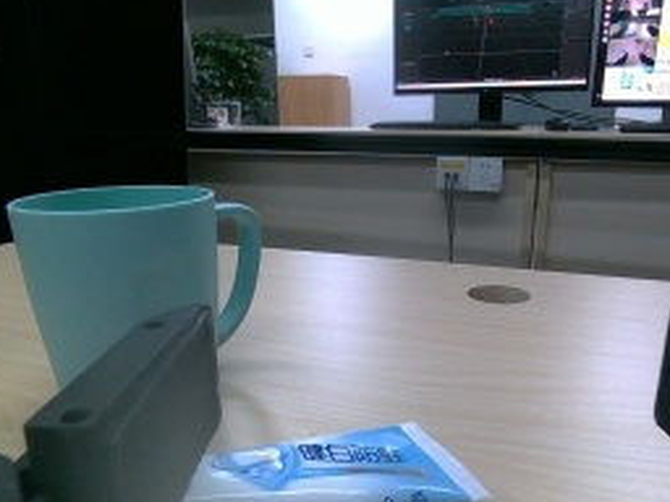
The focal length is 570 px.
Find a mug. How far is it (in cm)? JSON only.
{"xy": [116, 262], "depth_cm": 22.8}
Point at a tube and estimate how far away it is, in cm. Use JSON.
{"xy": [317, 490], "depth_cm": 18.4}
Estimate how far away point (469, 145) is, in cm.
122.1
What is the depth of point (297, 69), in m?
2.804
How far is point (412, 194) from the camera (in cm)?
153.7
